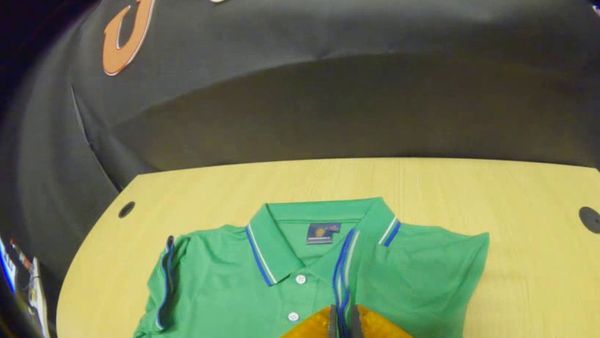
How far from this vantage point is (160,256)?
269 millimetres

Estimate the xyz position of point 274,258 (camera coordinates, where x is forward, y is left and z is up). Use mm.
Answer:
(226, 29, -102)

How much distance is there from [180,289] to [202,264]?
0.046m

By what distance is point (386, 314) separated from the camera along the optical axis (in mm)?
145

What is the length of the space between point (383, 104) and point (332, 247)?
205 mm

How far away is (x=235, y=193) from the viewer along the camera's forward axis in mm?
365

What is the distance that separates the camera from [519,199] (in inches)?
7.98

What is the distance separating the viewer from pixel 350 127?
1.055ft

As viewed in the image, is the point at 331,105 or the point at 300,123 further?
the point at 300,123

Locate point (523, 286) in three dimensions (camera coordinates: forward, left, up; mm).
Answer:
(112, -199, -112)

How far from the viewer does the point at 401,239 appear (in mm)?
207

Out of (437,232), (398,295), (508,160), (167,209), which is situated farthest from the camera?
(167,209)

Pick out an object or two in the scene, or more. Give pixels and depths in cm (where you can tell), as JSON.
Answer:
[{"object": "wooden table", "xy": [546, 280]}, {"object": "green polo shirt", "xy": [216, 303], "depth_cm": 19.2}]

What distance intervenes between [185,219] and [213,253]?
0.373ft

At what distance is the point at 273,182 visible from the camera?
365 millimetres

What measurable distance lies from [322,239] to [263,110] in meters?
0.223

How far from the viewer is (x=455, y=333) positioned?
0.355 ft

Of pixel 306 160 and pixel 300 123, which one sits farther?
pixel 306 160
